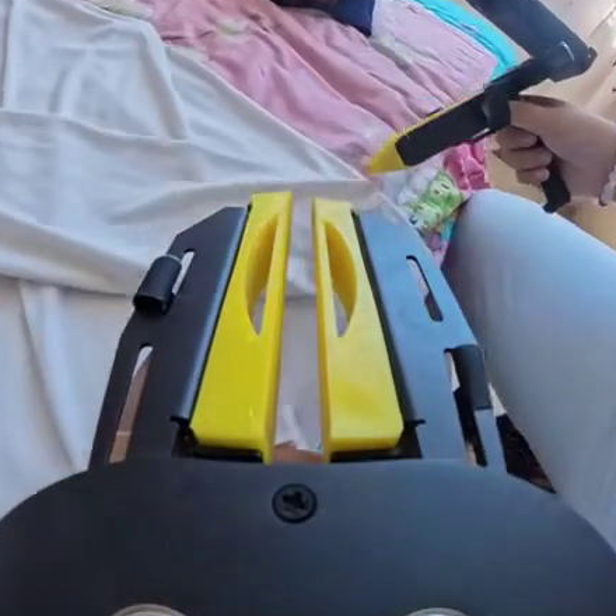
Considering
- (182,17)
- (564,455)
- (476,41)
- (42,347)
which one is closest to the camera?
(42,347)

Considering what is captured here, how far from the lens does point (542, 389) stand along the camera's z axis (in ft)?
1.218

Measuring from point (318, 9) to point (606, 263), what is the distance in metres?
0.602

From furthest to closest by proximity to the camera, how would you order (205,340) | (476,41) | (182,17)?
(476,41), (182,17), (205,340)

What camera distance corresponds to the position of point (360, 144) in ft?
1.309

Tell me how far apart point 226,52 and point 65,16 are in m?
0.235

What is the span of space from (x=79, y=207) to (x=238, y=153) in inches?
5.94

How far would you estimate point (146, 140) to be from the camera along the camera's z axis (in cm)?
30.7

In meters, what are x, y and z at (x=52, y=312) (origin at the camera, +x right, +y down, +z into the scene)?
(-0.161, 0.012, 0.224)

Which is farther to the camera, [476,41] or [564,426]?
[476,41]

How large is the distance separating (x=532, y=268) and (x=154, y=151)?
0.413 metres

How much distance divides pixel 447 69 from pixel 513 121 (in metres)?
0.490

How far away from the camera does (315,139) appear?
0.383m

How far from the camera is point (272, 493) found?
0.187ft

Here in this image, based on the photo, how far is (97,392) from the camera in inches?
8.63

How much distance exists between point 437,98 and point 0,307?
2.013ft

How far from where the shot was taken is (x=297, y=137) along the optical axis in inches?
14.28

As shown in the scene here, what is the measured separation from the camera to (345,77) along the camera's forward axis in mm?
459

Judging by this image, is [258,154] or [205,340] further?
[258,154]

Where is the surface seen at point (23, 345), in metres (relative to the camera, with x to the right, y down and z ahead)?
(-0.171, 0.033, 0.208)

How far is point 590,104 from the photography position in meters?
1.261

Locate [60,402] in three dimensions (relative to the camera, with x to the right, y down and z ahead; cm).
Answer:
(-14.2, 6.3, 20.7)
